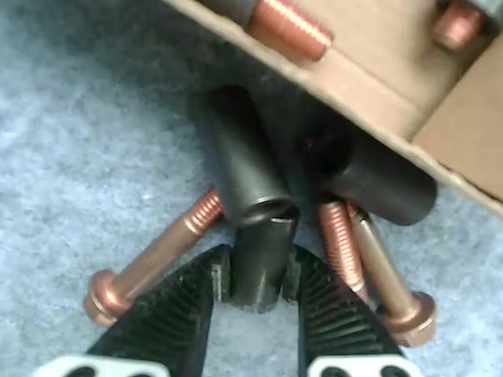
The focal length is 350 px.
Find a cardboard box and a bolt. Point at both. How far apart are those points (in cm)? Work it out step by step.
Cardboard box: pixel (383, 75), depth ≈ 9.2 cm
Bolt: pixel (407, 312), depth ≈ 10.9 cm
Offset in the image plane ≈ 6.9 cm
Depth offset = 10.9 - 9.2 = 1.7 cm
Distance = √(offset in the image plane² + depth offset²) = √(6.9² + 1.7²) = 7.1 cm
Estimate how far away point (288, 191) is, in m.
0.085
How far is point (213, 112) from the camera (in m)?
0.089
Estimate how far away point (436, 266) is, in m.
0.115
